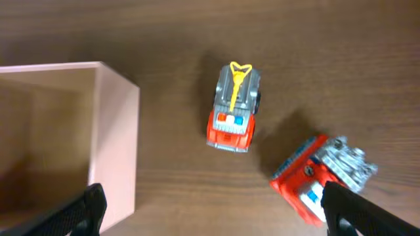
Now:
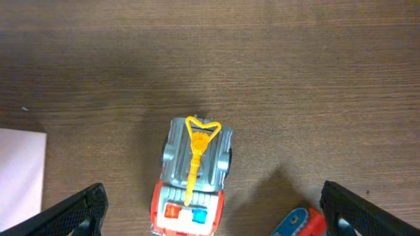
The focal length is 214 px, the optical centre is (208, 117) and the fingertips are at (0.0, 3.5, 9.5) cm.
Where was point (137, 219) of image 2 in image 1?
[196, 143]
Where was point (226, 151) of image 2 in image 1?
[255, 86]
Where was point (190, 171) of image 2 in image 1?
[233, 92]
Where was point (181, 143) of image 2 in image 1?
[227, 79]
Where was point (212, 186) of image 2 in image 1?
[246, 105]
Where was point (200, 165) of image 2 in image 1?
[239, 90]
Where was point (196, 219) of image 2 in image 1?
[236, 121]
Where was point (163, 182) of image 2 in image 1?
[215, 104]
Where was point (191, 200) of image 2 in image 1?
[233, 111]
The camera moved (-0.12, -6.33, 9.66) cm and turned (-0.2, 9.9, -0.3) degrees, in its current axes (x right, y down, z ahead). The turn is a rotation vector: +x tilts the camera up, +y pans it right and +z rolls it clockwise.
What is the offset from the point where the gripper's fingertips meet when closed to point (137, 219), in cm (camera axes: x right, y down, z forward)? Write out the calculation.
Match in image 1: (196, 143)
Lens distortion: small
With the camera's turn undone = (196, 143) rotated by (0.2, -9.9, 0.3) degrees = (158, 143)
Disparity in y = 143 - 219 = -76 px
Pixels from centre = 143 - 117 = 26 px
Depth = (focal length * move down - pixels from centre * move ahead) / disparity = (214 * (-6.33) - 26 * 9.66) / (-76) = (-1354.62 - 251.16) / (-76) = -1605.78 / (-76) = 21.1 cm
Right of the camera ~ -7.0 cm
Down from the camera ~ 10.3 cm
Offset = (right, down, depth) - fingertips = (-7.0, 10.3, 21.1) - (0.0, 3.5, 9.5) = (-7.0, 6.8, 11.6) cm
Would the fingertips close on that exact spot? no
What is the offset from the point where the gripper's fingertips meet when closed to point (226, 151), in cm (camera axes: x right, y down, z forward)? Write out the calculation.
Match in image 1: (255, 86)
Lens distortion: small
With the camera's turn undone = (255, 86) rotated by (0.2, -9.9, 0.3) degrees = (217, 86)
Disparity in y = 86 - 151 = -65 px
Pixels from centre = 86 - 117 = -31 px
Depth = (focal length * move down - pixels from centre * move ahead) / disparity = (214 * (-6.33) - (-31) * 9.66) / (-65) = (-1354.62 - (-299.46)) / (-65) = -1055.16 / (-65) = 16.2 cm
Right of the camera = (x - centre x) * depth / focal length = (226 - 208) * 16.2 / 214 = 1.4 cm
Down from the camera = (y - centre y) * depth / focal length = (151 - 117) * 16.2 / 214 = 2.6 cm
Offset = (right, down, depth) - fingertips = (1.4, 2.6, 16.2) - (0.0, 3.5, 9.5) = (1.4, -0.9, 6.7) cm
Would the fingertips close on that exact spot? no
